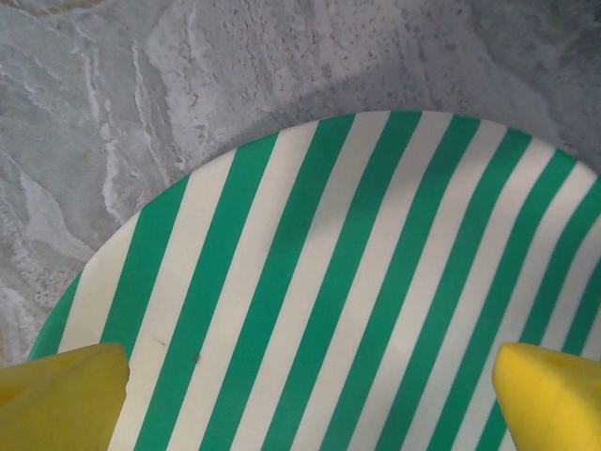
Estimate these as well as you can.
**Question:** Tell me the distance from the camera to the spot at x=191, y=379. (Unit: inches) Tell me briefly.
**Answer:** Around 4.5 inches.

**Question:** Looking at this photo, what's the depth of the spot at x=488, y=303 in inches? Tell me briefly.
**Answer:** The camera is 5.1 inches from the spot at x=488, y=303.

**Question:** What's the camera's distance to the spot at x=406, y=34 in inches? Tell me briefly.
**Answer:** It's about 4.6 inches away.

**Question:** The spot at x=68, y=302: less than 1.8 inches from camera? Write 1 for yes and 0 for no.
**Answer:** 0

